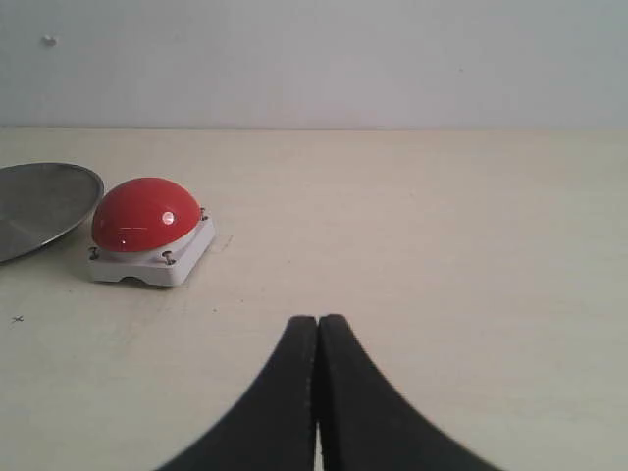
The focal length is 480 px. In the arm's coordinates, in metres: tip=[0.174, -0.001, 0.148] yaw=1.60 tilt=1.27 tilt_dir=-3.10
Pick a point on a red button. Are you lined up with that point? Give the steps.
Red button: at (145, 216)
Going straight down, the gripper lands: below the picture
Offset right in the picture ≈ -0.141 m
Offset up in the picture ≈ 0.241 m
Picture right, in the arm's axes = (cos(yaw), sin(yaw)) = (cos(1.60), sin(1.60)) = (-0.029, 1.000)
Picture up, in the arm's axes = (-sin(yaw), cos(yaw)) = (-1.000, -0.029)
Move = offset right × picture right + offset up × picture up = -0.141 × (-0.029, 1.000) + 0.241 × (-1.000, -0.029) = (-0.237, -0.148) m
Goal = tip + move = (0.174, -0.001) + (-0.237, -0.148) = (-0.063, -0.149) m
Length of the move = √((-0.237)² + (-0.148)²) = 0.279 m
Lined up (within 0.02 m)? 0.279 ≥ 0.02, so no
